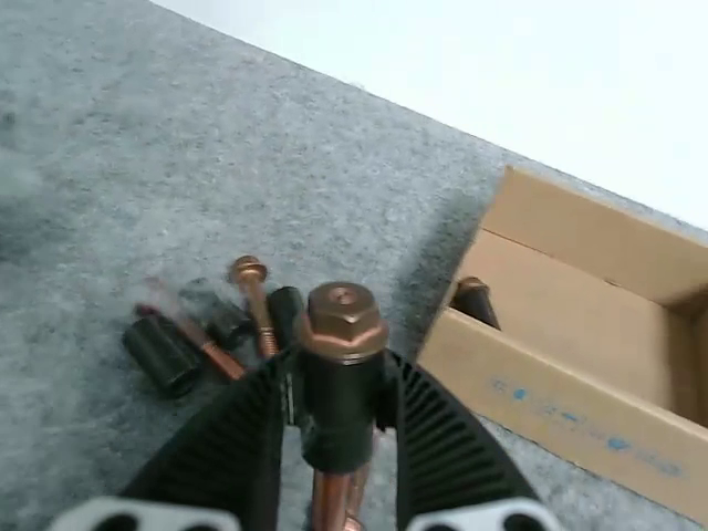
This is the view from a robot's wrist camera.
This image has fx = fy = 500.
Say how far the black sleeve located at (337, 412) is from the copper bolt located at (340, 319).
about 23 millimeters
If I'm looking through this camera, how far away is the black sleeve located at (337, 412)?
about 105 millimeters
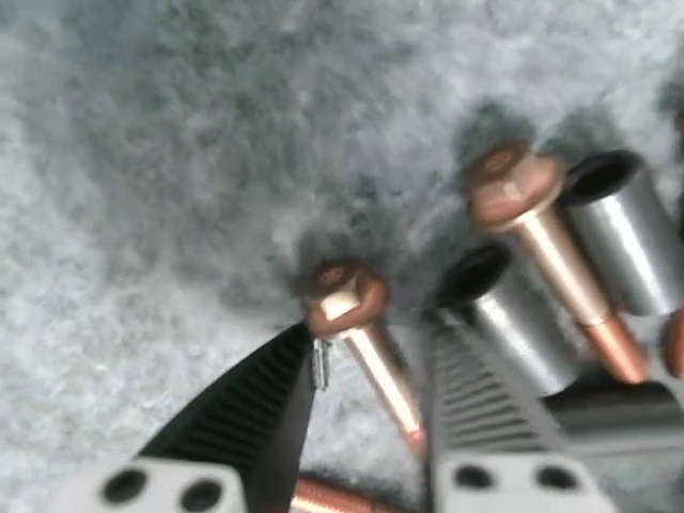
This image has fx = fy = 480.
Say how far point (402, 330) is from the copper bolt located at (363, 346).
about 19 millimeters
If I'm looking through this camera, how far away is point (649, 311)?
about 124 millimeters
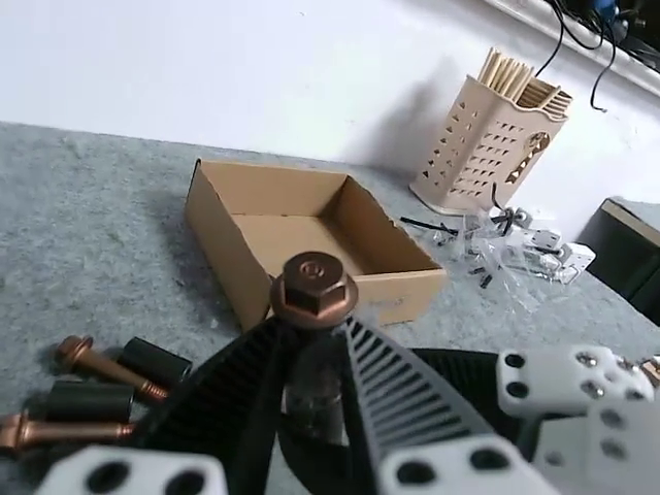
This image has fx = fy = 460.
Say how far the beige perforated holder located at (495, 134) is from the copper-coloured hex-head metal bolt located at (312, 291).
about 508 millimeters
If I'm looking through this camera, how far away is the copper-coloured hex-head metal bolt located at (312, 291)?
about 103 millimeters
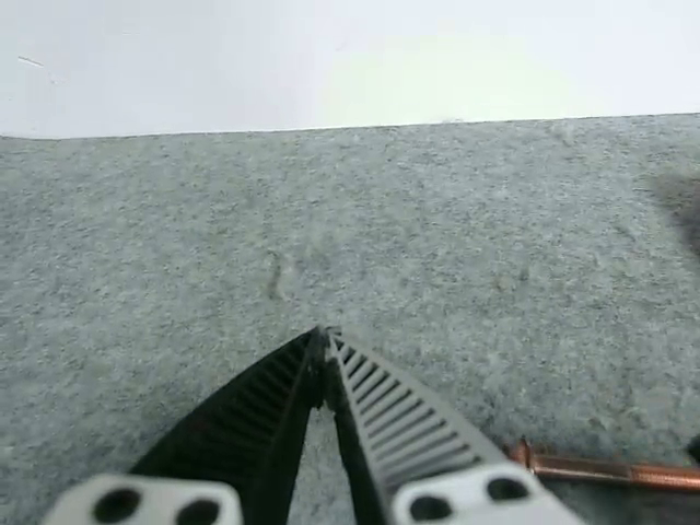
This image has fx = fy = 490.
Say how far the white wall located at (350, 55) is from the bolt located at (601, 471).
about 350 millimeters
If I'm looking through this camera, how far away is point (527, 481)?
about 76 millimeters
